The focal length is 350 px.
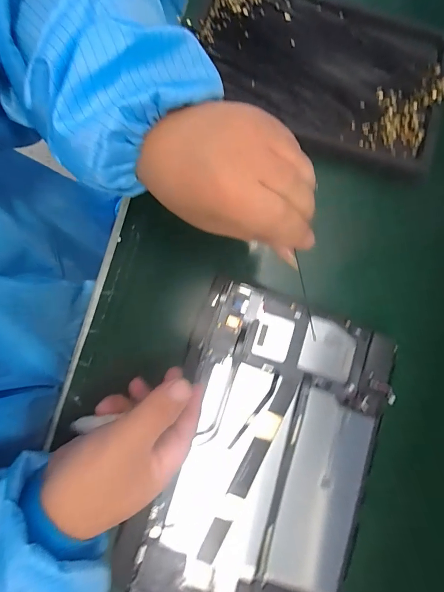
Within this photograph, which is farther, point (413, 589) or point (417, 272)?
point (417, 272)

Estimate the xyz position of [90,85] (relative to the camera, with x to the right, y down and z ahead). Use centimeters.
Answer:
(-6.6, -10.7, 16.6)

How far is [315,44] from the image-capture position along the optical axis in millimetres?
318

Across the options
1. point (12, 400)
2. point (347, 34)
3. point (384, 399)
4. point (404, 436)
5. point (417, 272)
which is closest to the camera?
point (12, 400)

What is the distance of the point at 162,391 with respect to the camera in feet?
0.74

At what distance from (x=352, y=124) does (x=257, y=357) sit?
0.769 ft

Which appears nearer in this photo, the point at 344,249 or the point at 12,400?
the point at 12,400

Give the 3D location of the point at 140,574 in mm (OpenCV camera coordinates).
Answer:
(-59, 195, 267)

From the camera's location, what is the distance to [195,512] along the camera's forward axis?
0.28m

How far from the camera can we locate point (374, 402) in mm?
285

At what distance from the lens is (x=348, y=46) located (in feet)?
1.05

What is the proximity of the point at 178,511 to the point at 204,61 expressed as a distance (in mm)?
306

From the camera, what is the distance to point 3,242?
8.63 inches

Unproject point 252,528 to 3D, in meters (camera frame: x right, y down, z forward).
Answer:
(0.022, 0.169, 0.276)

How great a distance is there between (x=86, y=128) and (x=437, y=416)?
677mm

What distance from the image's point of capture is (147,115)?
17.4 centimetres

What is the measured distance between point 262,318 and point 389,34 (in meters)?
0.31

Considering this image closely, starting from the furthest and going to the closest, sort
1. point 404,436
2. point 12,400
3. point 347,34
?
point 404,436 > point 347,34 > point 12,400

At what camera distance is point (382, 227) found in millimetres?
657

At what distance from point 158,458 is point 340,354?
0.517ft

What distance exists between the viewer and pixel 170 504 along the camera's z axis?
0.28 meters

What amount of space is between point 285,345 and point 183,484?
130 millimetres

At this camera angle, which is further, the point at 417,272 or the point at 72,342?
the point at 417,272
